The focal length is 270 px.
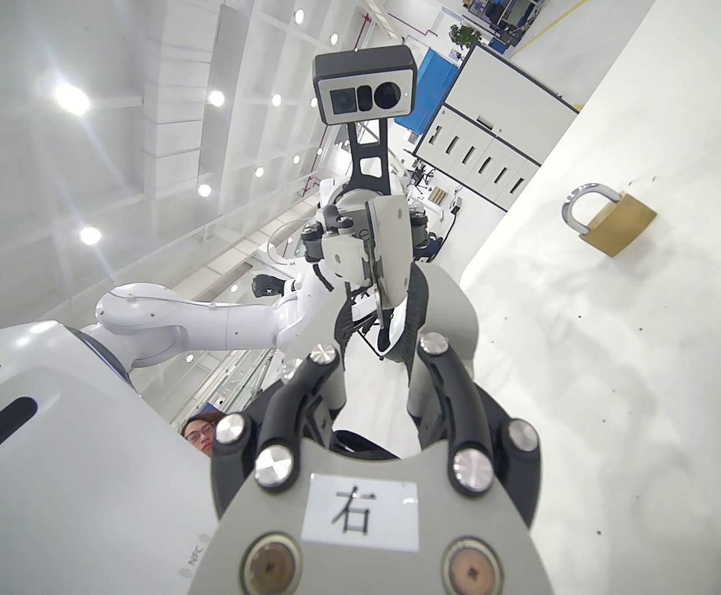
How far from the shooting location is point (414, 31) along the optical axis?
515.8cm

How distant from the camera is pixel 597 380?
183 millimetres

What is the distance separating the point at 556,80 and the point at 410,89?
3653mm

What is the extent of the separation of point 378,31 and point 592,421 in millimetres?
7759

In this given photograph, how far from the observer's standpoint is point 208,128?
11.893ft

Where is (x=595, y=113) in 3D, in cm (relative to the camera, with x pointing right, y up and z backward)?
(29.4, 22.1, -33.0)

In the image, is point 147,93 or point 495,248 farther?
point 147,93

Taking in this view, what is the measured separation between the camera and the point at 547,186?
1.211ft

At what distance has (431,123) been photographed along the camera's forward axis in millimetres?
2175

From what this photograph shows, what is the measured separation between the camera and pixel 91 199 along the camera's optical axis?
2.71 metres

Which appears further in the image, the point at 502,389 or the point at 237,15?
the point at 237,15

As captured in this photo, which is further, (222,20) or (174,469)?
(222,20)

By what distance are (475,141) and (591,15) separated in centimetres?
214.4

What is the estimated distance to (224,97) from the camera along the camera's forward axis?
354.9 centimetres

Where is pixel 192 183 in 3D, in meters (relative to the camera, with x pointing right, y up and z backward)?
(-2.590, 1.473, -3.802)

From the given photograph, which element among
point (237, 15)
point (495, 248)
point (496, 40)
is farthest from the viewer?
point (496, 40)

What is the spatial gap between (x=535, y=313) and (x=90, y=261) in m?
4.54

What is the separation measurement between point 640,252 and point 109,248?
15.277 feet

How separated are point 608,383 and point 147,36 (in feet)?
13.40

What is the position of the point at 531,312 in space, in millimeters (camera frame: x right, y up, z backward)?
(173, -31, -283)

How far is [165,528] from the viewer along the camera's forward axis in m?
0.25

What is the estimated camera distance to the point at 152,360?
45.4 cm

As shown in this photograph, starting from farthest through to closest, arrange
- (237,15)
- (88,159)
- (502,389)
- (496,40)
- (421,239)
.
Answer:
(496,40) > (237,15) > (88,159) > (502,389) > (421,239)
